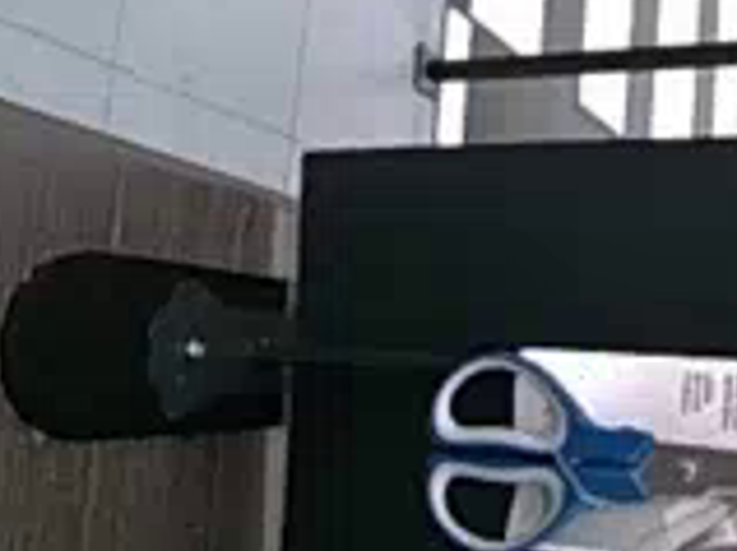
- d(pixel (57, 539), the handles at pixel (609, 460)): 239 mm
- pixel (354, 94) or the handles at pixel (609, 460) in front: The handles at pixel (609, 460)
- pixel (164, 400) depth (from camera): 492 mm
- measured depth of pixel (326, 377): 563 mm
